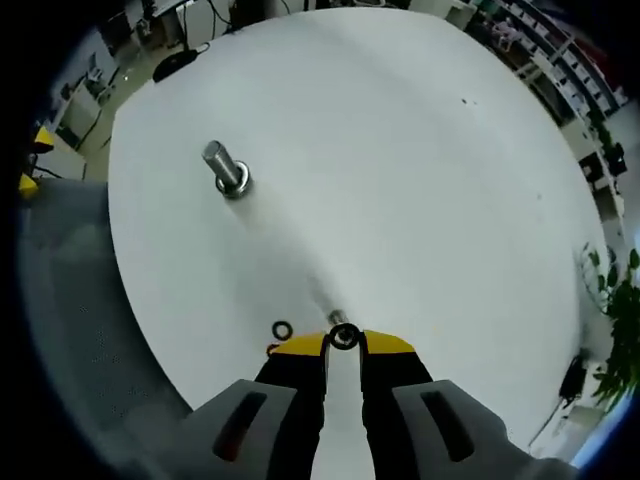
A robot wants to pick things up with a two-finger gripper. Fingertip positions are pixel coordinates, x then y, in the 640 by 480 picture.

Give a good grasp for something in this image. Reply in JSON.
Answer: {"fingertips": [[207, 182], [242, 154]]}

